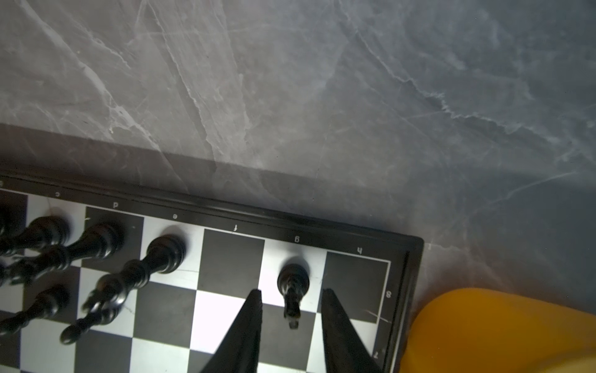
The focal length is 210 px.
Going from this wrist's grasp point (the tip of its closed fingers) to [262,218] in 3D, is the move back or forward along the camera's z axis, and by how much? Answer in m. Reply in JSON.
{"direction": "forward", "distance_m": 0.022}

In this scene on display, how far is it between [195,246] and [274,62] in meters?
0.114

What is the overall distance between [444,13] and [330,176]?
0.112 metres

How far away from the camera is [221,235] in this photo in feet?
0.392

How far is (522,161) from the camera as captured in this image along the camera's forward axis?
0.129 m

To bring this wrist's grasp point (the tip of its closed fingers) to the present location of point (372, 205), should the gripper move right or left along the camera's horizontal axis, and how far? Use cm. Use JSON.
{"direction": "right", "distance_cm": 5.4}

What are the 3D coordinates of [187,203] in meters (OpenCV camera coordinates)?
(-0.058, 0.012, 0.117)

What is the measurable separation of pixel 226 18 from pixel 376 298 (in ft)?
0.591

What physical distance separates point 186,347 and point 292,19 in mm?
197

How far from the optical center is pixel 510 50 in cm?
12.4

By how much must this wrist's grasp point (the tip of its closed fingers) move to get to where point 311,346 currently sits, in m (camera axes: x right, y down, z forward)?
(0.013, 0.041, 0.029)

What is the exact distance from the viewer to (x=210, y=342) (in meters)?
0.125

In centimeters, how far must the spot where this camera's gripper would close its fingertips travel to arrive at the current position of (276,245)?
3.0

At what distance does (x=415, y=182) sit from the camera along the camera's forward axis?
0.133 metres

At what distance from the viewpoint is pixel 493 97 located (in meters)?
0.127

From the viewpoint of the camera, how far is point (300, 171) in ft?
0.443

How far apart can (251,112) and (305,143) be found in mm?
39

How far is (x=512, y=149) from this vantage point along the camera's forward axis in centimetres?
12.9

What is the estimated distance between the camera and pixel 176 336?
0.126 m

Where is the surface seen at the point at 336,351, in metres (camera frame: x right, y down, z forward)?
(0.015, 0.051, 0.066)

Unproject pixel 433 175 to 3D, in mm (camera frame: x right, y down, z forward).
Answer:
(91, -3, 132)

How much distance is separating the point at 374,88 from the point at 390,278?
0.106 metres

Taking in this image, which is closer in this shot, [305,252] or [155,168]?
[305,252]
